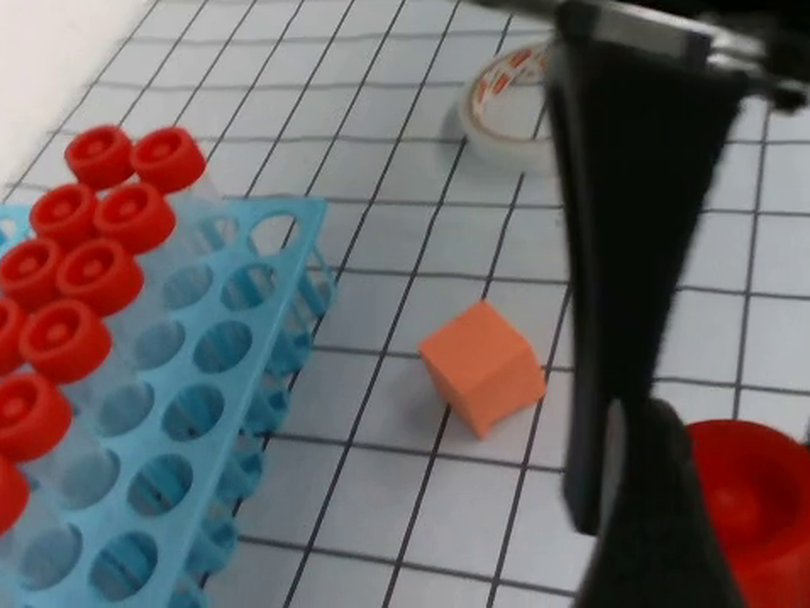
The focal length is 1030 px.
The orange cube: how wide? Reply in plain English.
It's about 43mm across.
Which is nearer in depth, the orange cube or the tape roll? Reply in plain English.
That would be the orange cube.
